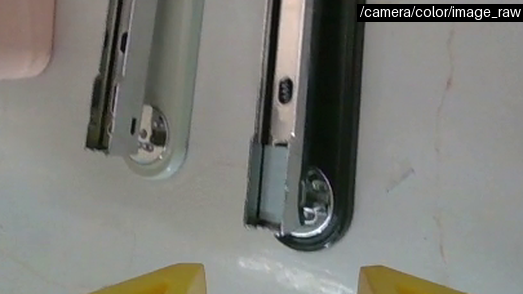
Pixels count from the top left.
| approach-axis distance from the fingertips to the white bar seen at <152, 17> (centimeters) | 13.8 |
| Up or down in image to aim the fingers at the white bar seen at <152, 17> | up |
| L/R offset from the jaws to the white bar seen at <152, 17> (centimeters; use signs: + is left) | +5.5 |
